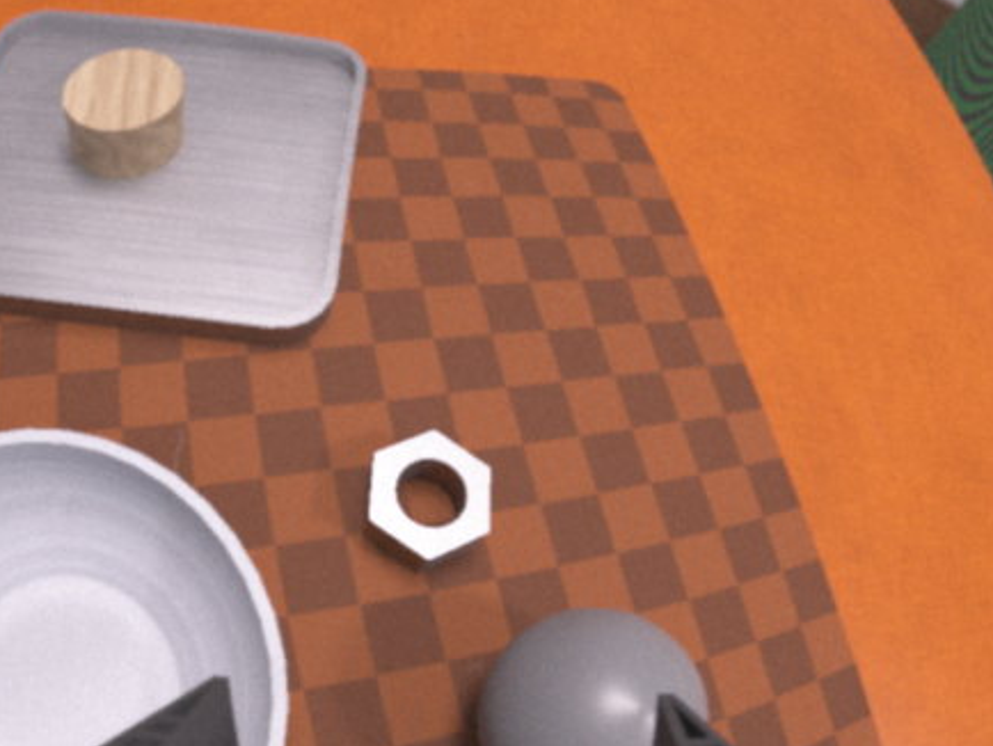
How close are the fingertips to the cylinder seen at (124, 113), distance-wise? Reply in plain English.
The Euclidean distance from the gripper fingertips to the cylinder seen at (124, 113) is 0.215 metres.
How close are the fingertips to the surface at (83, 550), distance-wise? Reply in plain English.
The Euclidean distance from the gripper fingertips to the surface at (83, 550) is 0.122 metres.
How close are the fingertips to the tray seen at (163, 229), distance-wise? Reply in plain English.
The Euclidean distance from the gripper fingertips to the tray seen at (163, 229) is 0.193 metres.
How close are the fingertips to the bowl seen at (35, 637), distance-wise? Reply in plain English.
The Euclidean distance from the gripper fingertips to the bowl seen at (35, 637) is 0.127 metres.
